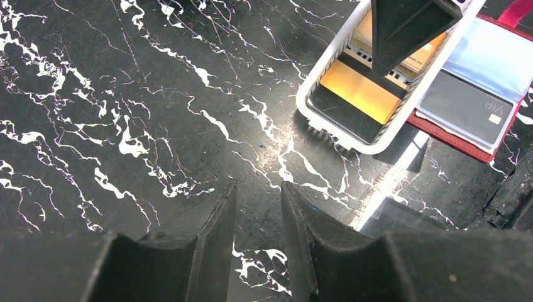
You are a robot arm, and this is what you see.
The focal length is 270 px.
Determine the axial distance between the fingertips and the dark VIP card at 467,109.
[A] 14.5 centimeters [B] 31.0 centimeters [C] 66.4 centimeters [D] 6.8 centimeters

[A]

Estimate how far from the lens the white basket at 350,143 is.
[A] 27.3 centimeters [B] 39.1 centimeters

[A]

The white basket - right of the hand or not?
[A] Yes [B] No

[A]

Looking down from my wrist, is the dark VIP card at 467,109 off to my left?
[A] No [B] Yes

[A]

